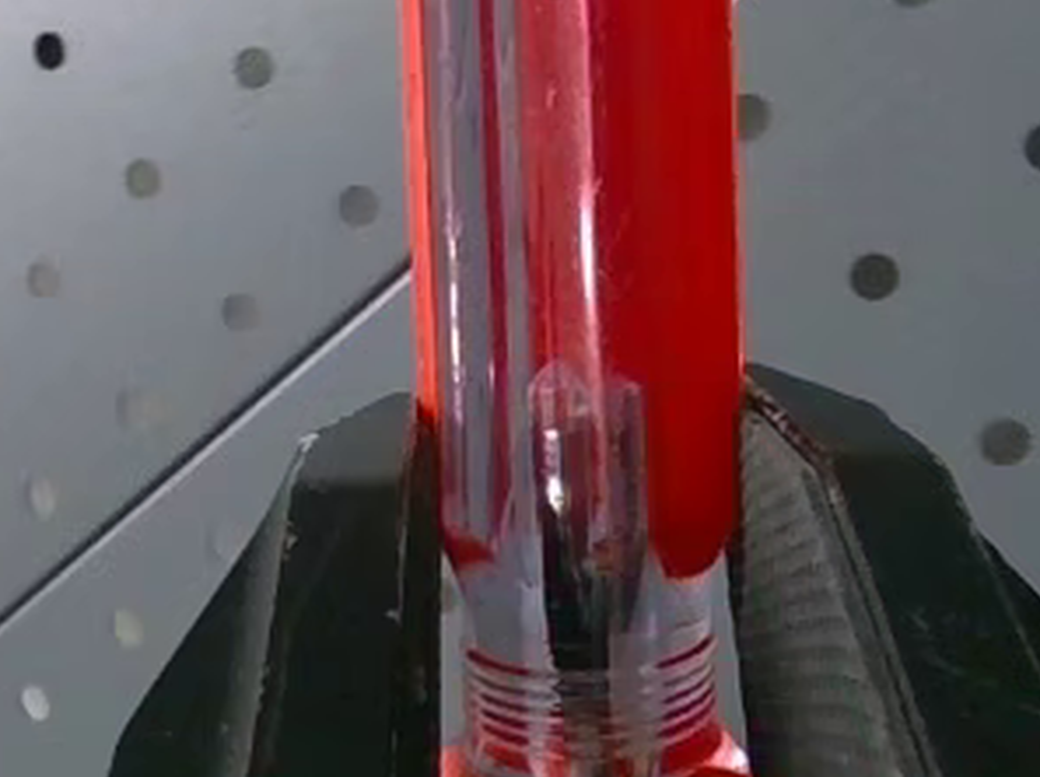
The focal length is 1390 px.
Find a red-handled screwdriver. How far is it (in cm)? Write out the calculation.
Pixel: (569, 225)
Opposite edges: (421, 366), (739, 352)
Size in pixels = √((739 - 421)² + (366 - 352)²) = 318 px
True size ≈ 2.1 cm
Distance = focal length × true size / size in pixels = 1390 × 2.1 / 318 = 9.2 cm
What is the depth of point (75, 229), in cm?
21.8
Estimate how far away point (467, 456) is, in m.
0.091
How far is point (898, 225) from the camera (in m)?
0.172
